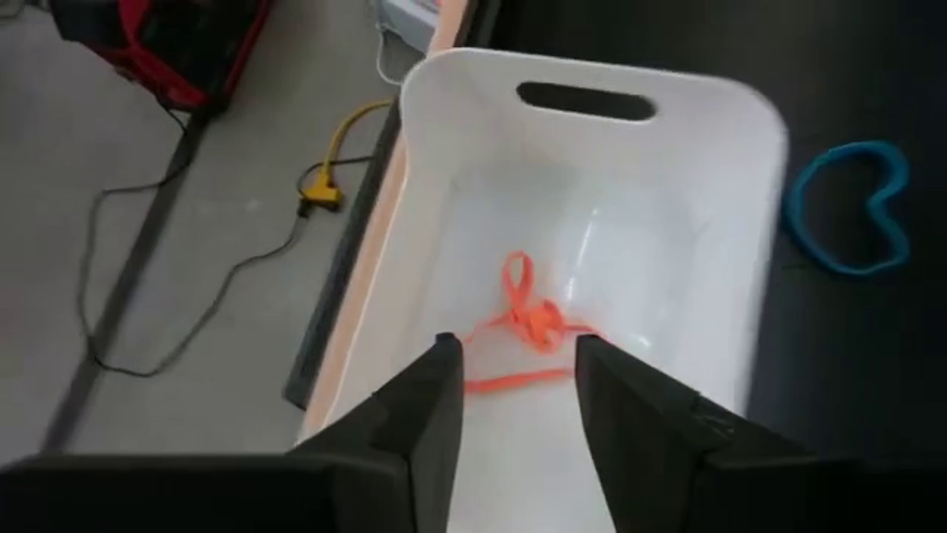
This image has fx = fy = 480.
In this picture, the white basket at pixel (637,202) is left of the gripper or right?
Right.

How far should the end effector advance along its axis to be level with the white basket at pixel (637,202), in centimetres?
Approximately 13.1 cm.

